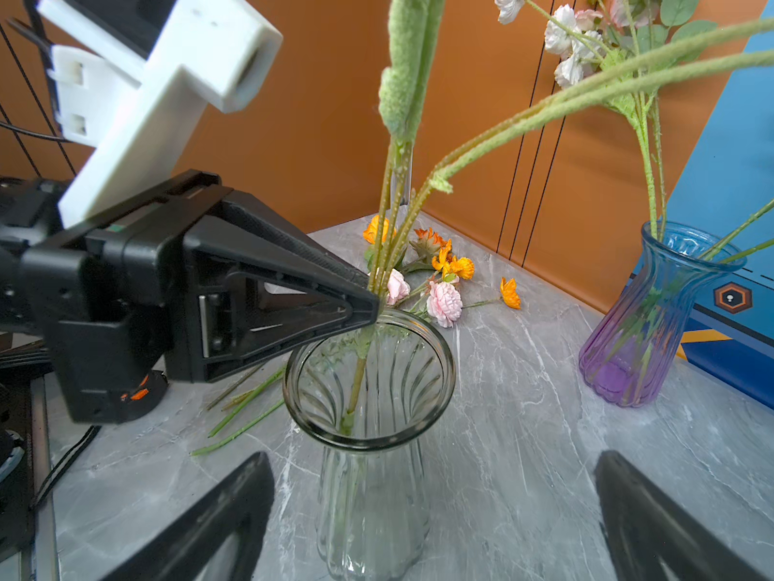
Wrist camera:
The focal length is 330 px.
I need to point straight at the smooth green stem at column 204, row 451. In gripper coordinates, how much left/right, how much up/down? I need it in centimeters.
To center the smooth green stem at column 204, row 451 on the tool axis, the gripper moves 24.5 cm left and 22.6 cm down.
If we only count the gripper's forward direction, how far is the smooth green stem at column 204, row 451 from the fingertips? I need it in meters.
The approach-axis offset between the TCP and the smooth green stem at column 204, row 451 is 0.178 m.
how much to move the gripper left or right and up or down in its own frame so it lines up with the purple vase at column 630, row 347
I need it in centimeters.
In gripper coordinates, pointing the fingers straight at the purple vase at column 630, row 347 calls for a shift of 25.8 cm right and 17.4 cm down.
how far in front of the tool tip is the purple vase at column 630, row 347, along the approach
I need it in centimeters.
To be level with the purple vase at column 630, row 347, the gripper must still advance 27.4 cm.
